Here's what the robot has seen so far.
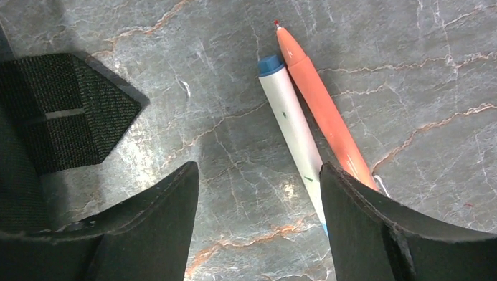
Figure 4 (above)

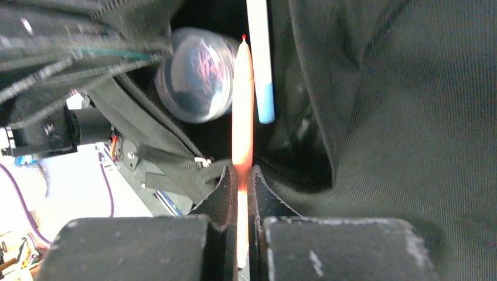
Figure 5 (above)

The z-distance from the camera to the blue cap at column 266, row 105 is 7.4 in.
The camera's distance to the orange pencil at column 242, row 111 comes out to 5.2 in.
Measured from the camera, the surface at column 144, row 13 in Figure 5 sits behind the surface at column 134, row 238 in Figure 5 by 2.8 in.
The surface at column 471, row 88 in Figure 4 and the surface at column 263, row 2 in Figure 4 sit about 4.5 in from each other.
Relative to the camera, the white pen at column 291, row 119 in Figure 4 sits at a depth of 5.8 in.
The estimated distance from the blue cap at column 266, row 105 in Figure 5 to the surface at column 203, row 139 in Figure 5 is 2.1 in.
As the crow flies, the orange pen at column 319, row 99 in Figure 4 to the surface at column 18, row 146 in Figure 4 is 5.2 in.
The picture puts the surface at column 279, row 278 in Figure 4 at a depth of 7.4 in.
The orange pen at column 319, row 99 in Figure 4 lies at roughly 5.7 in from the camera.
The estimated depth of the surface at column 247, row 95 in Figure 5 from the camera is 5.1 in.
